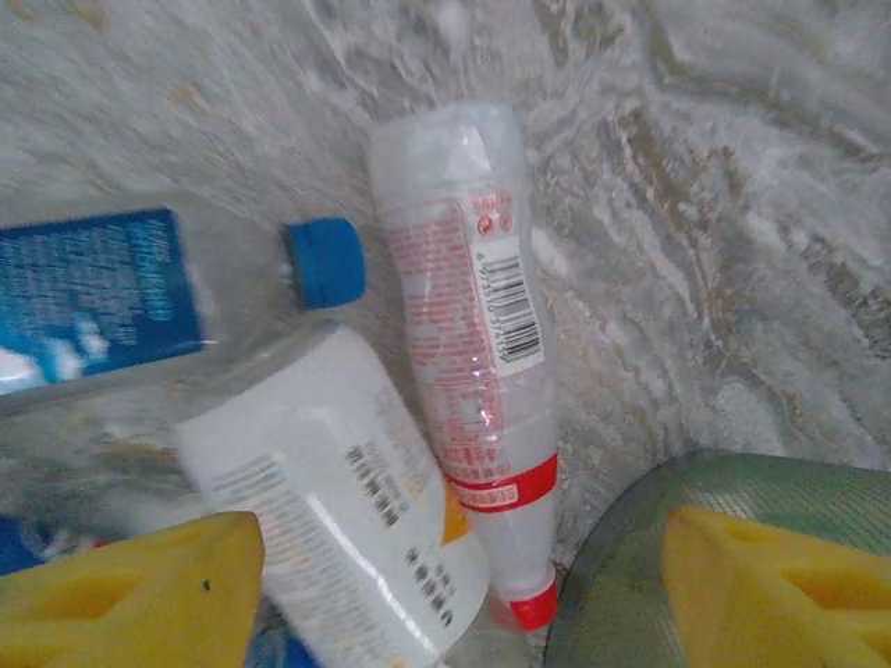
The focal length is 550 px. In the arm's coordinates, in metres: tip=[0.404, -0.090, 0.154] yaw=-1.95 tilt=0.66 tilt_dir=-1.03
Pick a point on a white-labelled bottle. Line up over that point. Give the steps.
White-labelled bottle: at (334, 515)
Where the gripper would land: (360, 473)
Gap right in the picture ≈ -0.008 m
Gap up in the picture ≈ -0.011 m
Picture right, in the arm's axes = (cos(yaw), sin(yaw)) = (cos(-1.95), sin(-1.95)) = (-0.370, -0.929)
Picture up, in the arm's axes = (-sin(yaw), cos(yaw)) = (0.929, -0.370)
Move = gap right × picture right + gap up × picture up = -0.008 × (-0.370, -0.929) + (-0.011) × (0.929, -0.370) = (-0.007, 0.012) m
Target = tip + move = (0.404, -0.090) + (-0.007, 0.012) = (0.397, -0.078) m
Distance to move = √((-0.007)² + 0.012²) = 0.014 m
Already lined up (within 0.02 m)? 0.014 < 0.02, so yes
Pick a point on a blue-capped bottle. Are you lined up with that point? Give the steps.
Blue-capped bottle: at (98, 292)
Where the gripper would land: (360, 473)
Gap right in the picture ≈ -0.066 m
Gap up in the picture ≈ 0.049 m
Picture right, in the arm's axes = (cos(yaw), sin(yaw)) = (cos(-1.95), sin(-1.95)) = (-0.370, -0.929)
Picture up, in the arm's axes = (-sin(yaw), cos(yaw)) = (0.929, -0.370)
Move = gap right × picture right + gap up × picture up = -0.066 × (-0.370, -0.929) + 0.049 × (0.929, -0.370) = (0.070, 0.043) m
Target = tip + move = (0.404, -0.090) + (0.070, 0.043) = (0.474, -0.047) m
Distance to move = √(0.070² + 0.043²) = 0.082 m
Lined up (within 0.02 m)? 0.082 ≥ 0.02, so no
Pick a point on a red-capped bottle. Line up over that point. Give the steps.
Red-capped bottle: at (467, 348)
Where the gripper would land: (360, 473)
Gap right in the picture ≈ 0.040 m
Gap up in the picture ≈ 0.037 m
Picture right, in the arm's axes = (cos(yaw), sin(yaw)) = (cos(-1.95), sin(-1.95)) = (-0.370, -0.929)
Picture up, in the arm's axes = (-sin(yaw), cos(yaw)) = (0.929, -0.370)
Move = gap right × picture right + gap up × picture up = 0.040 × (-0.370, -0.929) + 0.037 × (0.929, -0.370) = (0.020, -0.051) m
Target = tip + move = (0.404, -0.090) + (0.020, -0.051) = (0.424, -0.141) m
Distance to move = √(0.020² + (-0.051)²) = 0.055 m
Already lined up (within 0.02 m)? 0.055 ≥ 0.02, so no
